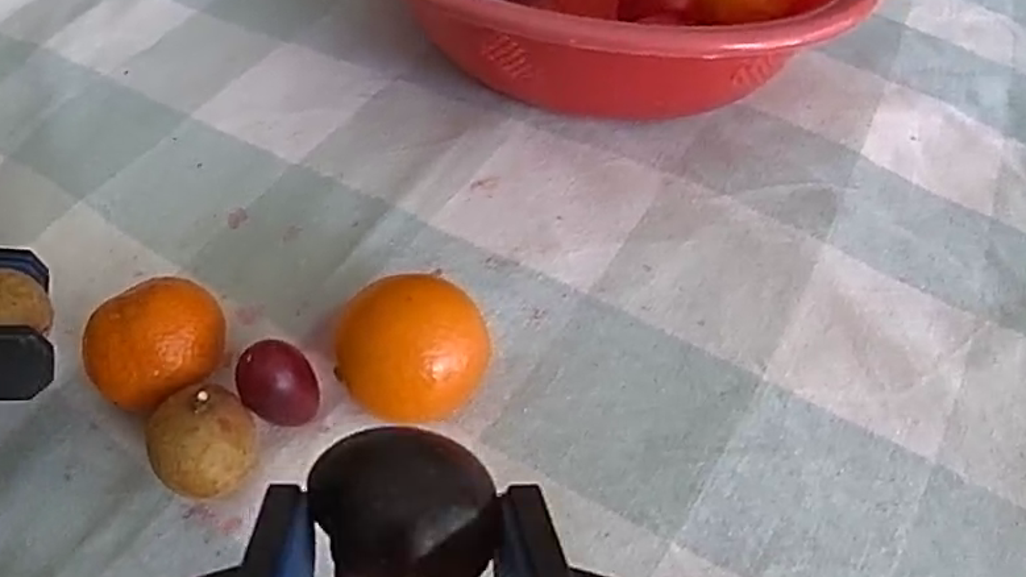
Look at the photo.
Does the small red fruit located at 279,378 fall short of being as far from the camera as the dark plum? No.
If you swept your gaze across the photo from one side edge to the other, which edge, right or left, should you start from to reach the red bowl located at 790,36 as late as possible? Left.
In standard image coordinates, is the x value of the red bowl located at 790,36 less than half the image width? No.
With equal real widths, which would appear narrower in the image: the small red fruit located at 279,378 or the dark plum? The small red fruit.
